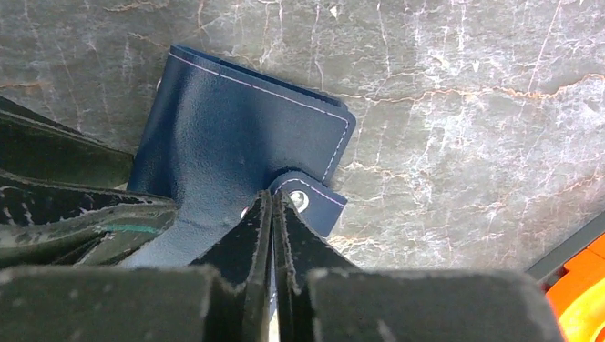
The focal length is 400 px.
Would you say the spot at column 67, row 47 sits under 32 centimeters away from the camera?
Yes.

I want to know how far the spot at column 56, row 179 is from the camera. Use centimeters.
Around 12 centimeters.

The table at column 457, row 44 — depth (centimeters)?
Around 17 centimeters.

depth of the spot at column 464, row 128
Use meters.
Around 0.19 meters.

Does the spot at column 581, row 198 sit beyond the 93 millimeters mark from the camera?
Yes.

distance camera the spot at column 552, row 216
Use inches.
Around 9 inches.

